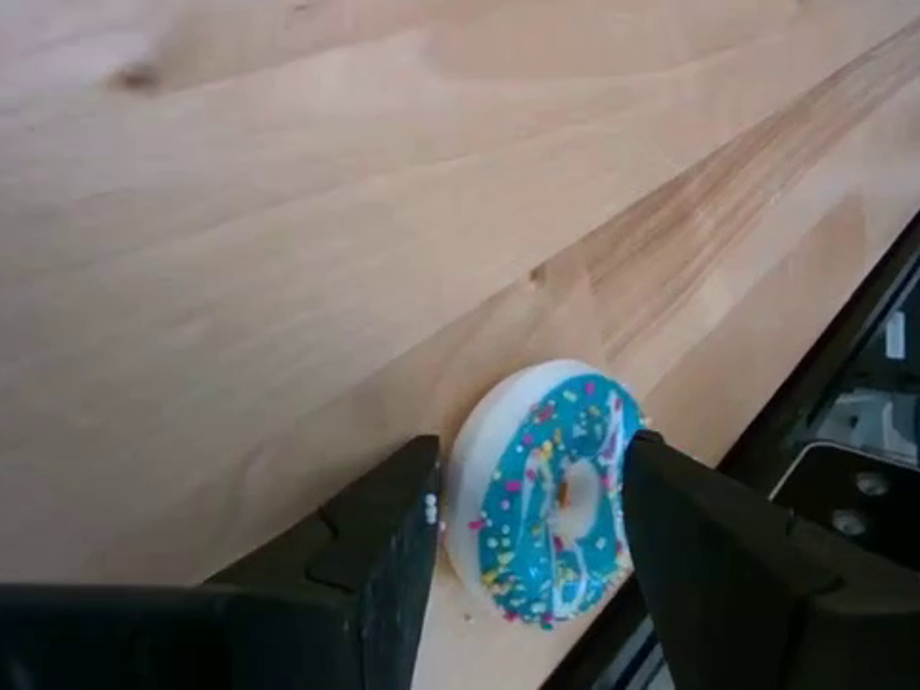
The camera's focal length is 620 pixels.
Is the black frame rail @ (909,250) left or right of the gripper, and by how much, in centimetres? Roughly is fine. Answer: 21 centimetres right.
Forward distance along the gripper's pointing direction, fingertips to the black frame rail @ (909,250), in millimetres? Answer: Roughly 206 millimetres.
